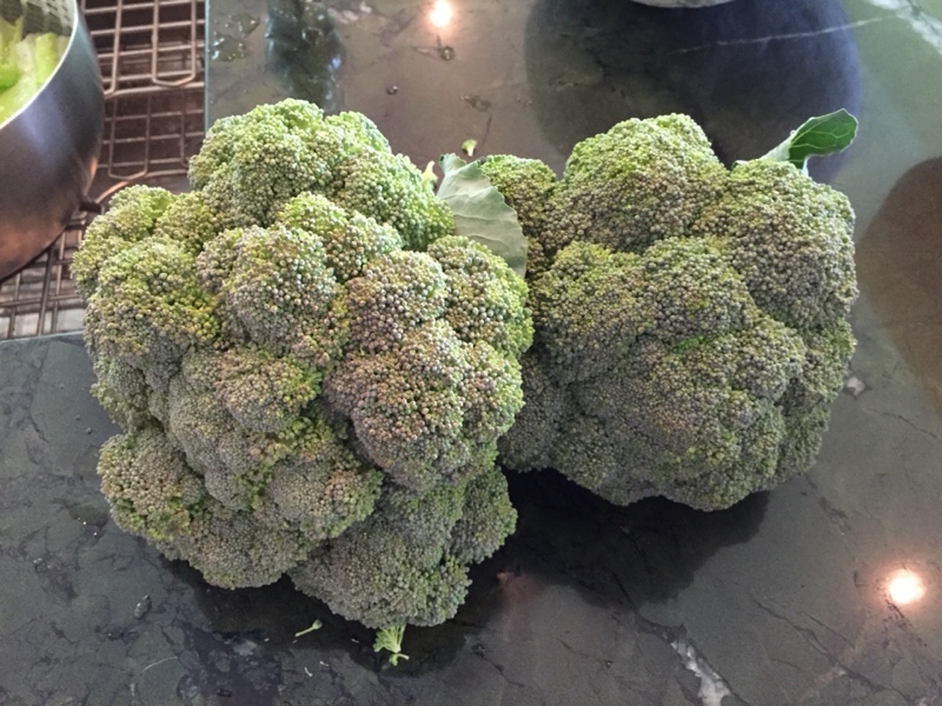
the dark green broccoli seen at (x=677, y=317) depth: 441 mm.
farther item, the point at (x=300, y=202) vs the point at (x=598, y=546): The point at (x=598, y=546).
farther of the green leaf on broccoli seen at (x=482, y=211) and the point at (x=936, y=285): The point at (x=936, y=285).
the pale green broccoli seen at (x=307, y=370) depth (from camera): 413 mm.
depth reading for the point at (x=423, y=332): 413 mm.
measured distance the point at (x=300, y=202) to the pale green broccoli seen at (x=307, y=370): 59 mm.
